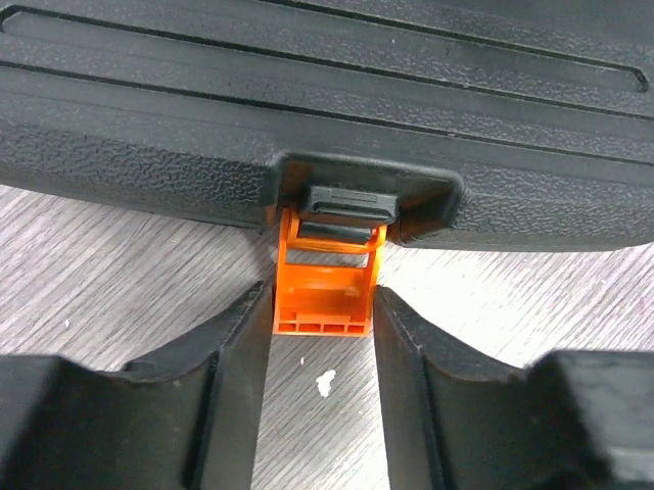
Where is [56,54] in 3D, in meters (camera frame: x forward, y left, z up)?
(0.082, 0.056, 0.040)

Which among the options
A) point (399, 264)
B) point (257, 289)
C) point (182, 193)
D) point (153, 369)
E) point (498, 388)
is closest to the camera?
point (498, 388)

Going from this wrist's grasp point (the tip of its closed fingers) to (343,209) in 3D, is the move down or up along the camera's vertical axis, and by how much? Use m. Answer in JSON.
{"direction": "up", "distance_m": 0.027}

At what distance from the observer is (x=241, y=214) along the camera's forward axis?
102 mm

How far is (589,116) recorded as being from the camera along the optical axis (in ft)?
0.327

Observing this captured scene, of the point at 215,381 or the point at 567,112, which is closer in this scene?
the point at 215,381

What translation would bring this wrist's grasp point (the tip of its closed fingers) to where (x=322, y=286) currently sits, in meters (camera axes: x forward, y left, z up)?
(-0.001, -0.001, 0.002)

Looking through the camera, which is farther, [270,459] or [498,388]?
[270,459]

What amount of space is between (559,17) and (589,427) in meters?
0.106

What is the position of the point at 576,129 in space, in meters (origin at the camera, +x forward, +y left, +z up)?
(0.098, -0.062, 0.029)

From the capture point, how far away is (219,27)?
0.287ft

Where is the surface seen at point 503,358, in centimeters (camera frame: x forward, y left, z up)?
(16.9, -7.5, -4.8)

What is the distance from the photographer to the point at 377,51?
0.304 ft

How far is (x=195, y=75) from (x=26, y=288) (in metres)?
0.106

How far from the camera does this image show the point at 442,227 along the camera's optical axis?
0.325 feet

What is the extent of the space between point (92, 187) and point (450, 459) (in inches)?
3.62

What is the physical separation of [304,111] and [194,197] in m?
0.032

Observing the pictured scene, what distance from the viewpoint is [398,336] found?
0.099 metres

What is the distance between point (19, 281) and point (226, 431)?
10.3 centimetres

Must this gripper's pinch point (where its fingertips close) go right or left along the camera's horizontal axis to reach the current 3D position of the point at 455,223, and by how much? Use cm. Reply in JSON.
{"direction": "right", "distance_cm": 3.3}

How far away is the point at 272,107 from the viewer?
3.48 inches

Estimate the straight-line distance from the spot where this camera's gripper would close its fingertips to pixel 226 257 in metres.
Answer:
0.038

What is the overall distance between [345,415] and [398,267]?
2.44 inches

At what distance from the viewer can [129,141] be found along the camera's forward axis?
8.3 cm

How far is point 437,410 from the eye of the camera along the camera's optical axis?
0.066 m

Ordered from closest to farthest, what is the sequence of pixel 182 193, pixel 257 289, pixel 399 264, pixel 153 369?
pixel 153 369, pixel 182 193, pixel 257 289, pixel 399 264

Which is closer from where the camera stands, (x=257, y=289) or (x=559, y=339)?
(x=257, y=289)
